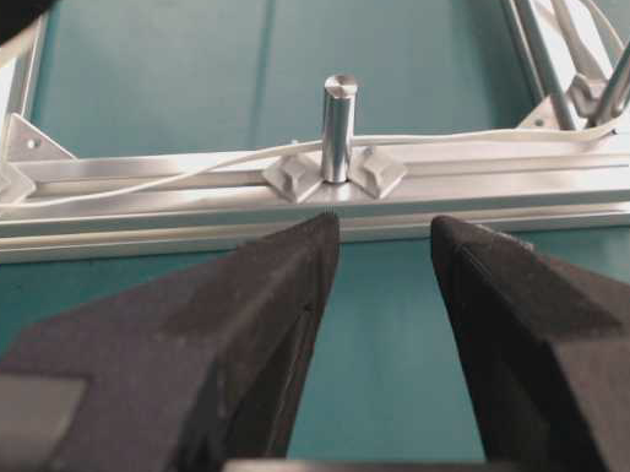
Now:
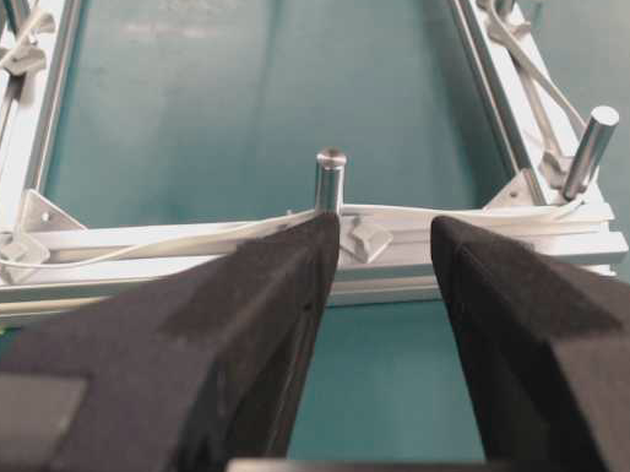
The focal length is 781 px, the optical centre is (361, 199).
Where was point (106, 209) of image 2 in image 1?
[97, 134]
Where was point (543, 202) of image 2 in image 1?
[572, 129]
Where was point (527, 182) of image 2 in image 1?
[554, 108]
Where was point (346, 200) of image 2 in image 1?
[357, 131]
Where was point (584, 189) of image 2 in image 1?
[618, 114]
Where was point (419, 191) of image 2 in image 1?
[436, 116]
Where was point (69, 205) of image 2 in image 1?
[56, 131]
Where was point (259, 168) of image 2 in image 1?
[262, 89]
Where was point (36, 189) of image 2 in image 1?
[20, 113]
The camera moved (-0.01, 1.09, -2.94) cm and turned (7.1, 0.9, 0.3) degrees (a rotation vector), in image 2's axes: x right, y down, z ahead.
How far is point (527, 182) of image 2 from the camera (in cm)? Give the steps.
Match in image 1: (554, 108)
Lens distortion: small
Without the rotation = (554, 108) rotated by (-7.1, -0.9, -0.3) degrees = (540, 204)
Shift in y = 204 - 182 = 22 px
Pixels from centre = 204 - 199 = 5 px
Depth = (focal length * move down - pixels from centre * move ahead) / shift = (781 * 1.09 - 5 * (-2.94)) / 22 = (851.29 - (-14.7)) / 22 = 865.99 / 22 = 39.4 cm
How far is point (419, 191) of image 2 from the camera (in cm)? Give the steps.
Match in image 1: (436, 116)
Lens distortion: small
Without the rotation = (436, 116) rotated by (-7.1, -0.9, -0.3) degrees = (423, 213)
Shift in y = 213 - 191 = 22 px
Pixels from centre = 213 - 199 = 14 px
Depth = (focal length * move down - pixels from centre * move ahead) / shift = (781 * 1.09 - 14 * (-2.94)) / 22 = (851.29 - (-41.16)) / 22 = 892.45 / 22 = 40.6 cm
